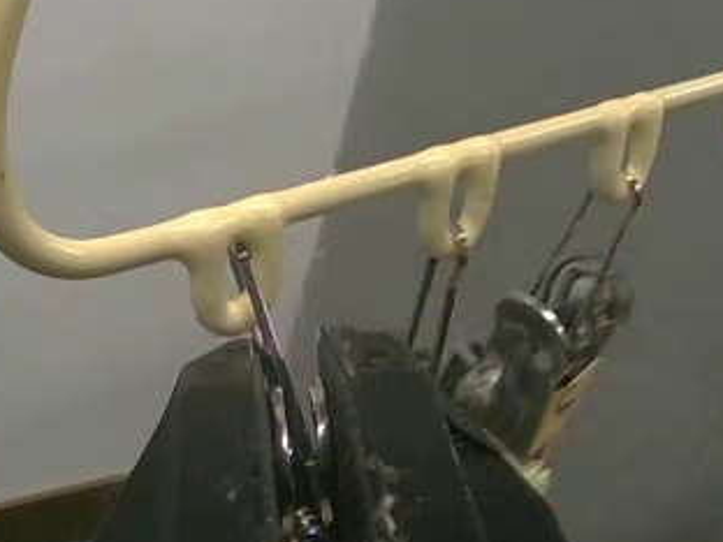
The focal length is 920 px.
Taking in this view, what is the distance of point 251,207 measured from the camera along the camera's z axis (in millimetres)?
112

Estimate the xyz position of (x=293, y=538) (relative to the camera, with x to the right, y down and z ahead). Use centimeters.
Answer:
(-0.6, 2.6, 8.7)

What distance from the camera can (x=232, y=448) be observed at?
3.02 inches

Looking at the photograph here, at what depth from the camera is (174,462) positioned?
76 mm

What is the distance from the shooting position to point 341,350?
94 millimetres

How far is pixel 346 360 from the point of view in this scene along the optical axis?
9.1cm

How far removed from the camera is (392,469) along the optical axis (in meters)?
0.073

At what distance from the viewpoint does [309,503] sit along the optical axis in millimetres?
87

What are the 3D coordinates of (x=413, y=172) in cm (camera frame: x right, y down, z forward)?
(0.7, -1.4, 13.5)

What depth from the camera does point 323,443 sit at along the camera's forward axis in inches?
3.50
